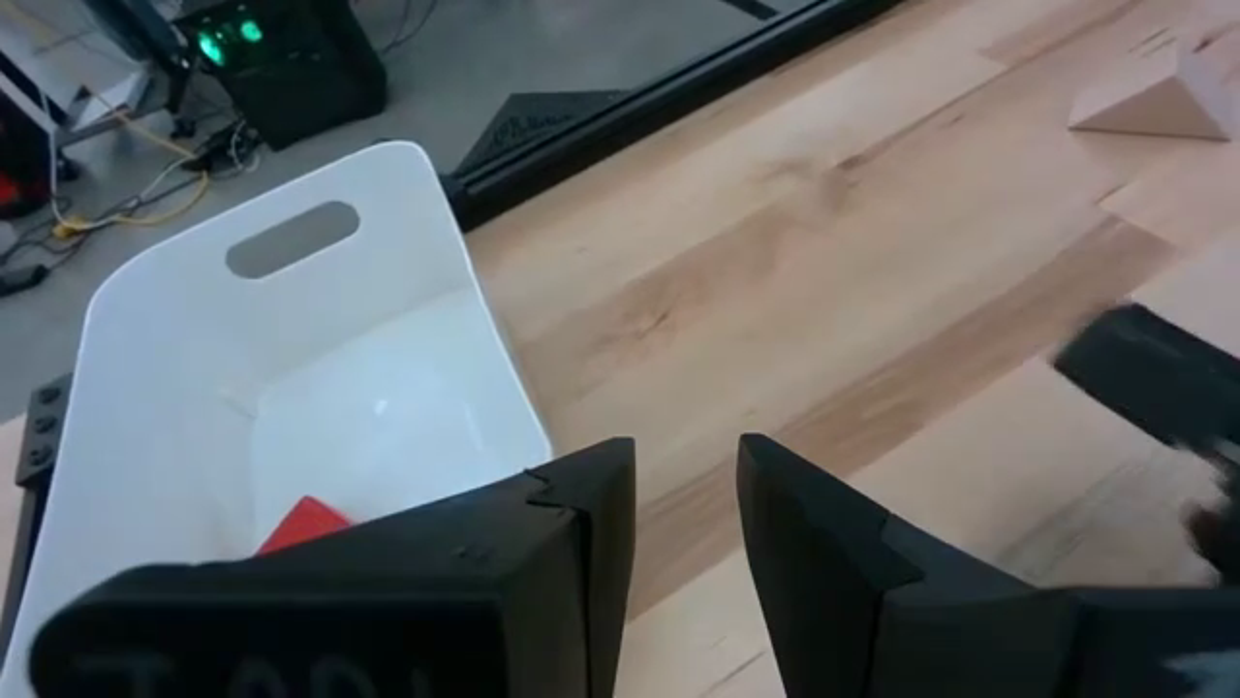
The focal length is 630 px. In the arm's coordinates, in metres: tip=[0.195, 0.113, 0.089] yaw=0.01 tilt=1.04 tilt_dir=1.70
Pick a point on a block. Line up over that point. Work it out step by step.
Block: at (1165, 97)
Going straight down, the gripper lands at: (727, 635)
Error right in the image ≈ 0.205 m
Error up in the image ≈ 0.196 m
Image right, in the arm's axes = (cos(yaw), sin(yaw)) = (cos(0.01), sin(0.01)) = (1.000, 0.010)
Image up, in the arm's axes = (-sin(yaw), cos(yaw)) = (-0.010, 1.000)
Move = error right × image right + error up × image up = 0.205 × (1.000, 0.010) + 0.196 × (-0.010, 1.000) = (0.203, 0.198) m
Target = tip + move = (0.195, 0.113) + (0.203, 0.198) = (0.398, 0.311) m
Distance to move = √(0.203² + 0.198²) = 0.284 m
Lined up already (within 0.02 m)? 0.284 ≥ 0.02, so no
